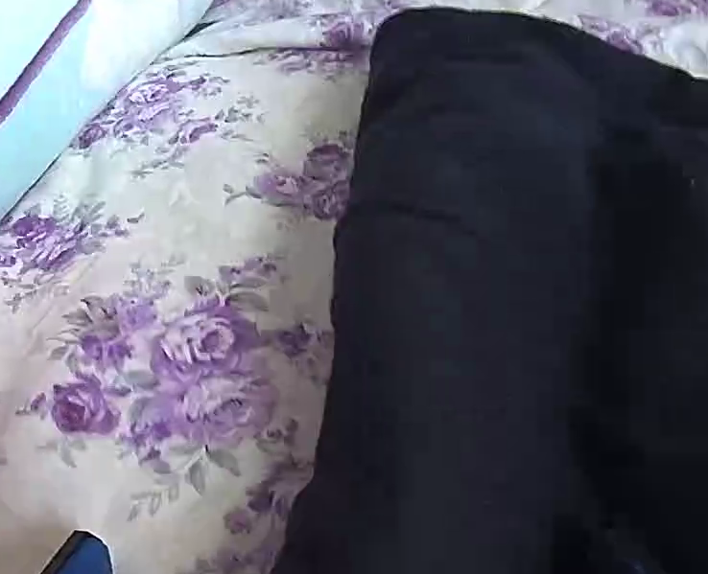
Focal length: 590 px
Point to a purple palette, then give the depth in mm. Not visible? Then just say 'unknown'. unknown
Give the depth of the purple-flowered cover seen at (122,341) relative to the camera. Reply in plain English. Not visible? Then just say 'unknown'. It's roughly 153 mm from the lens.
